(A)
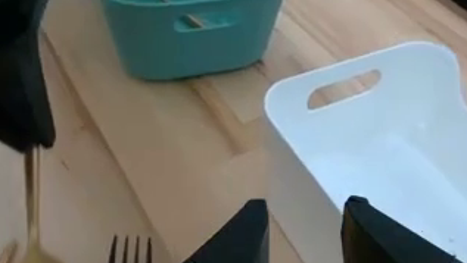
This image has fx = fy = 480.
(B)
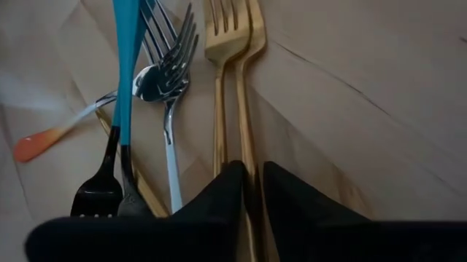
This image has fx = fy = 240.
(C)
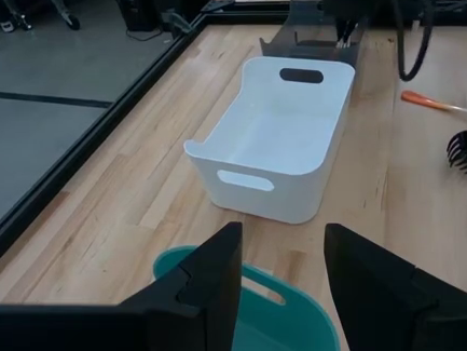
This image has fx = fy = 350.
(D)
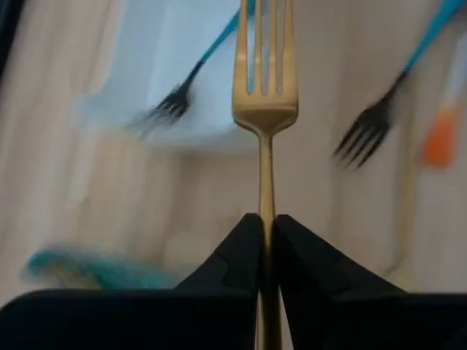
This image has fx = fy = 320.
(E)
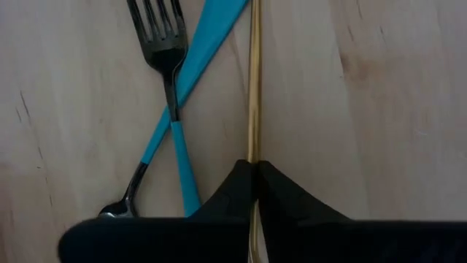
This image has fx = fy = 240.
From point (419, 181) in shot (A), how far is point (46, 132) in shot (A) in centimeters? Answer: The straight-line distance between point (419, 181) in shot (A) and point (46, 132) in shot (A) is 23.7 centimetres.
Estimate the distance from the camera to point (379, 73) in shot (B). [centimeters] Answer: Looking through the camera, point (379, 73) in shot (B) is about 9.7 centimetres away.
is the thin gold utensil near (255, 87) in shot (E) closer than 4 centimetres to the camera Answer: nope
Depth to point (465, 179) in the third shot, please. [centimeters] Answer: From the look of it, point (465, 179) in the third shot is 35.6 centimetres from the camera.
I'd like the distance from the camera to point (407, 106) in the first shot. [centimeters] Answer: Point (407, 106) in the first shot has a depth from the camera of 32.8 centimetres.
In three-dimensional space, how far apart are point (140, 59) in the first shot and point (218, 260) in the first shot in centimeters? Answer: The estimated distance from point (218, 260) in the first shot to point (140, 59) in the first shot is 30.0 centimetres.
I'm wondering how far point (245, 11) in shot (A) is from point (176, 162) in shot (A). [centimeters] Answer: Straight-line distance, point (176, 162) in shot (A) to point (245, 11) in shot (A): 11.6 centimetres.
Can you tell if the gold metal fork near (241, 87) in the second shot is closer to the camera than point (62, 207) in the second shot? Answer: yep
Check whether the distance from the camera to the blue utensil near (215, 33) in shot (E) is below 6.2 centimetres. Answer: nope
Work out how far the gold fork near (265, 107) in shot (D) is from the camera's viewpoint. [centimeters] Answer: From the lens, the gold fork near (265, 107) in shot (D) is about 11.8 centimetres away.
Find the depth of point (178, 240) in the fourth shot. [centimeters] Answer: Seen from the camera, point (178, 240) in the fourth shot lies at a depth of 27.2 centimetres.
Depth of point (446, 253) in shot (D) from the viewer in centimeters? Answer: Looking through the camera, point (446, 253) in shot (D) is about 21.3 centimetres away.
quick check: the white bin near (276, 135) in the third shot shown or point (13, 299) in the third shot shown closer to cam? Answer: Of the white bin near (276, 135) in the third shot shown and point (13, 299) in the third shot shown, the one in front from the camera's view is point (13, 299) in the third shot shown.
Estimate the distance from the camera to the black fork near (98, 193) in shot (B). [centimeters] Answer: Looking through the camera, the black fork near (98, 193) in shot (B) is about 12.1 centimetres away.
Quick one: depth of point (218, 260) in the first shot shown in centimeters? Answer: Along the camera's viewing axis, point (218, 260) in the first shot shown is 7.4 centimetres out.
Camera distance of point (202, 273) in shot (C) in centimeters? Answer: The depth of point (202, 273) in shot (C) is 7.1 centimetres.
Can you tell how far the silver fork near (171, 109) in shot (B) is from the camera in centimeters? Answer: The depth at the silver fork near (171, 109) in shot (B) is 12.9 centimetres.
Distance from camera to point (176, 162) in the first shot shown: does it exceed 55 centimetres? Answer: nope
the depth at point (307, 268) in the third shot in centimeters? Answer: The depth at point (307, 268) in the third shot is 31.9 centimetres.
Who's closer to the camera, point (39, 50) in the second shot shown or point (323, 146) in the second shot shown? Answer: Of point (39, 50) in the second shot shown and point (323, 146) in the second shot shown, the one in front from the camera's view is point (323, 146) in the second shot shown.
